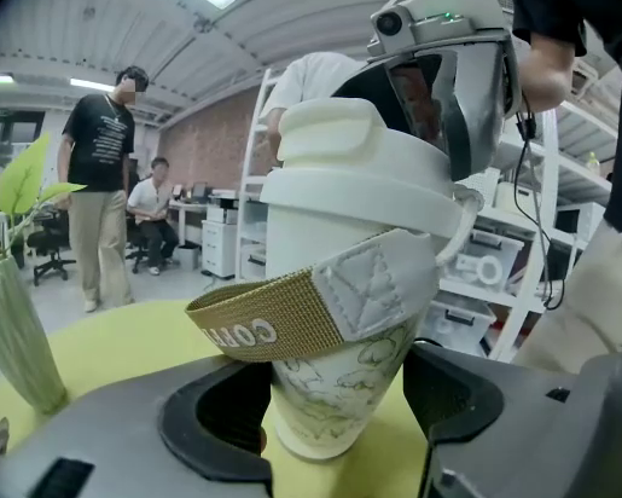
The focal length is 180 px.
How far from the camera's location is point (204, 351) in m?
0.188

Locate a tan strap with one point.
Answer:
[291,313]

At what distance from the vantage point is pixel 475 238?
70.4 cm

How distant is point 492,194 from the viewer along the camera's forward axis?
2.202ft

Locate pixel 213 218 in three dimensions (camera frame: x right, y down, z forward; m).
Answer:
(-1.086, -0.345, 1.932)

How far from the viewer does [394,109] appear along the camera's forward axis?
0.107 meters

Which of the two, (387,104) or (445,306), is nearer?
(387,104)

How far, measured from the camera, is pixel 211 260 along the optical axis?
1.987m

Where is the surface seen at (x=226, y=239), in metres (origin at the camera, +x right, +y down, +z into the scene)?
(-0.898, -0.100, 1.885)

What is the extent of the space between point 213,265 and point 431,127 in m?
2.253

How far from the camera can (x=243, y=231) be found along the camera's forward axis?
144.0 cm

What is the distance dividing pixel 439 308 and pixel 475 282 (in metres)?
0.255

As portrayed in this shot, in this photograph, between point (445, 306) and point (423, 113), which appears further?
point (445, 306)

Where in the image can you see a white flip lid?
[353, 180]

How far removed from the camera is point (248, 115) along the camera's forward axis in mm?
2298

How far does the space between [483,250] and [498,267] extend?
139 millimetres

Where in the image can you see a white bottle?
(339, 387)

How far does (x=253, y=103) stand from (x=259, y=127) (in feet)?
5.049

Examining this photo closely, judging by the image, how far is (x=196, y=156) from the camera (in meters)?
2.946
